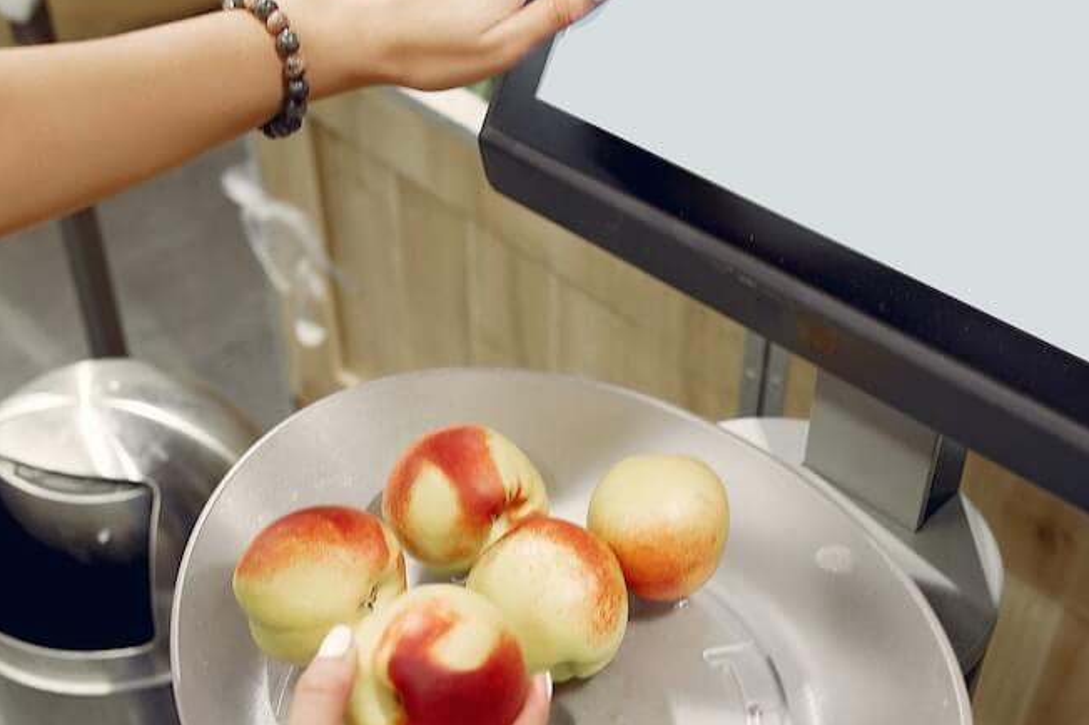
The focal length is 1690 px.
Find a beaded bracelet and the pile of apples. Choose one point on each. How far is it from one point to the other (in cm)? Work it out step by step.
Beaded bracelet: at (286, 57), depth ≈ 79.7 cm
Pile of apples: at (500, 597), depth ≈ 69.7 cm
Gap across the image ≈ 26.6 cm
Depth gap = 79.7 - 69.7 = 10.0 cm
Straight-line distance = √(gap across the image² + depth gap²) = √(26.6² + 10.0²) = 28.4 cm
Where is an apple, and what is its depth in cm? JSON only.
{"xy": [435, 679], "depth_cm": 63.5}
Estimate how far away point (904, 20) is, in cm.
65.5
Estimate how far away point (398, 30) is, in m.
0.791
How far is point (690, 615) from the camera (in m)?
0.755
